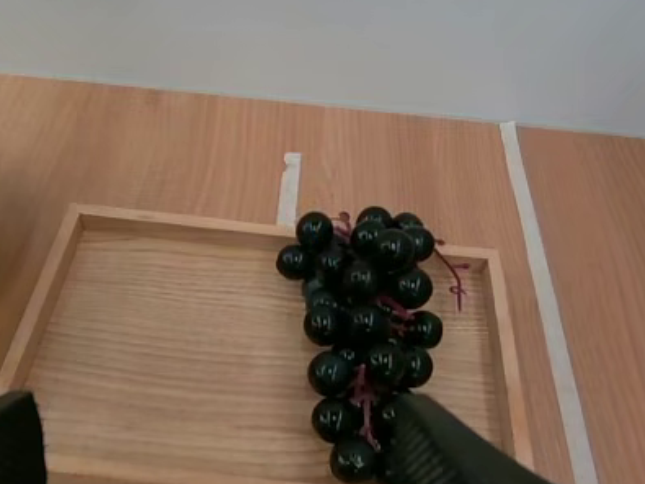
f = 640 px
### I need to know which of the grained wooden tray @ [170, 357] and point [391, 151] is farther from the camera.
Point [391, 151].

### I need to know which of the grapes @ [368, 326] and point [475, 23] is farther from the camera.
Point [475, 23].

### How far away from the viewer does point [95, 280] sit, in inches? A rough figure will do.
14 in.

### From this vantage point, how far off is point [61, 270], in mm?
353 mm.

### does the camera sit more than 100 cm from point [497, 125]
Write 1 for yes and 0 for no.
0

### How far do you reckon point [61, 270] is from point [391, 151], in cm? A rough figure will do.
24 cm.

